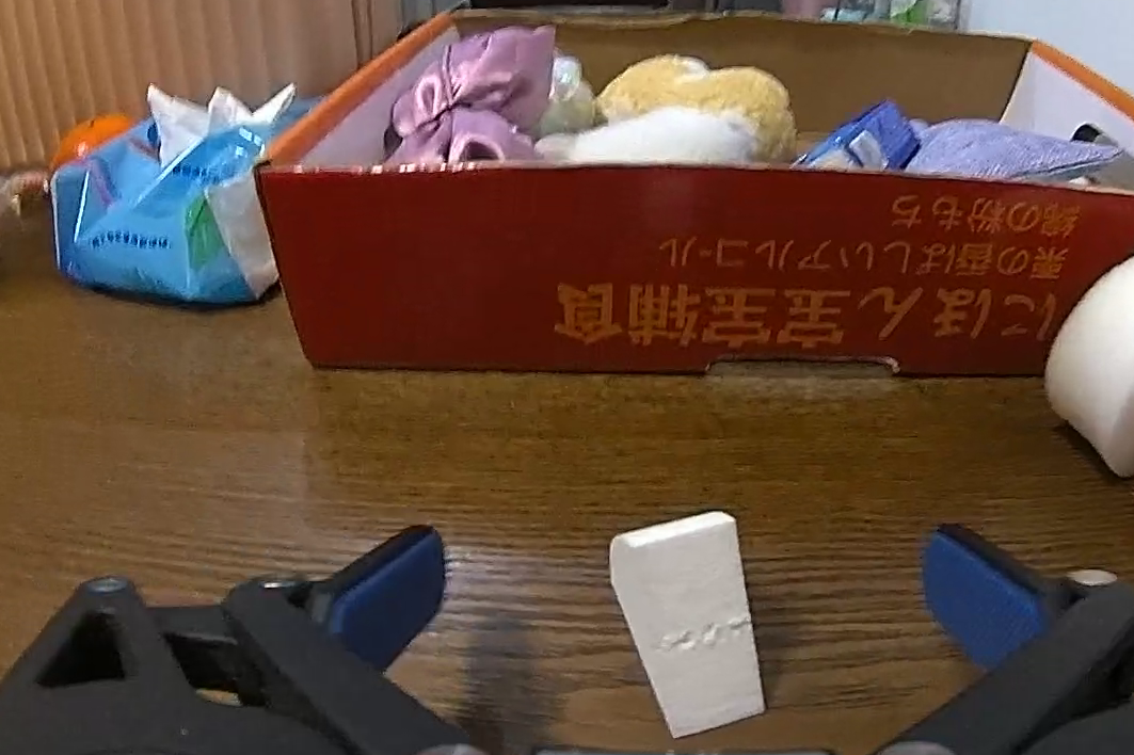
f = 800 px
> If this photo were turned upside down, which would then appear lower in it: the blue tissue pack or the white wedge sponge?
the blue tissue pack
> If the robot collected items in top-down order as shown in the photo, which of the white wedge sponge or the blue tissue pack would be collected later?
the white wedge sponge
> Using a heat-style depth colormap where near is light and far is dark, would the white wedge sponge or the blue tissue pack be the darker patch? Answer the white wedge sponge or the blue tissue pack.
the blue tissue pack
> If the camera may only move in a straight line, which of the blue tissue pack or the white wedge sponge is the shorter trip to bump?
the white wedge sponge
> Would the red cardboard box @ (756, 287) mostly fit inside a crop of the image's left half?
no
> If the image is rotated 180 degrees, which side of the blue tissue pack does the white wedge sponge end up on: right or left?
left
